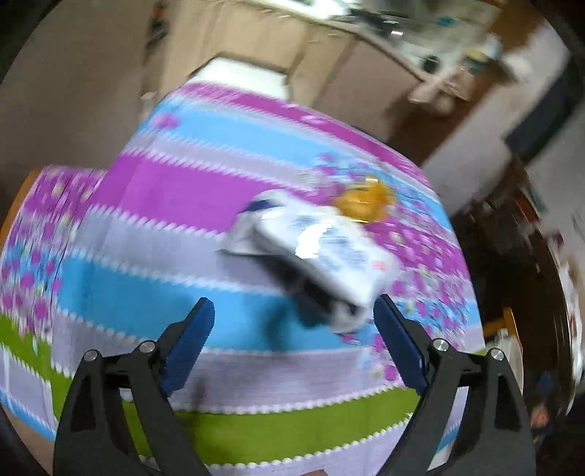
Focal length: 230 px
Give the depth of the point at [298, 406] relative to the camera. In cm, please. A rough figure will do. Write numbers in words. Thirteen centimetres.
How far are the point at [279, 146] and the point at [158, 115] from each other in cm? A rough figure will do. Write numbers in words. Seventeen centimetres.
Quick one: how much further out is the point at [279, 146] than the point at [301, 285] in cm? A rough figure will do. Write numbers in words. Nine centimetres.
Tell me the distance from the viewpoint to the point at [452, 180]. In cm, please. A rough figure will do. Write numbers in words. One hundred ten centimetres.
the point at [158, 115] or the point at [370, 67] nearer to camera The point at [158, 115].
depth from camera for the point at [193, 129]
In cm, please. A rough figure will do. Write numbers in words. Twenty-two centimetres.
